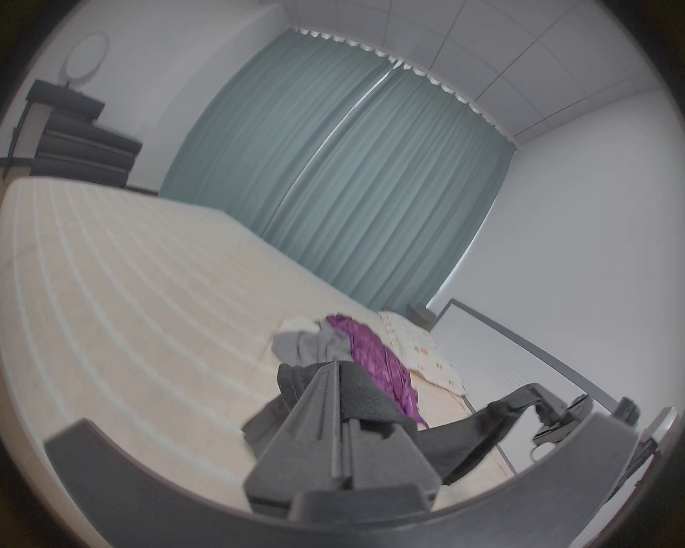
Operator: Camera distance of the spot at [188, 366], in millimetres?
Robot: 239
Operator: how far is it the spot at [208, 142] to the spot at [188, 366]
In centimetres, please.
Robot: 236
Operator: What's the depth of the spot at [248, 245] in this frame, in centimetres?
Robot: 100
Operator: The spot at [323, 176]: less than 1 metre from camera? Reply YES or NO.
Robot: NO
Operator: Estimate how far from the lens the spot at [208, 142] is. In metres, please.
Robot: 1.48
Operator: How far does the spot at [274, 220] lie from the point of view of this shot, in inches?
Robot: 64
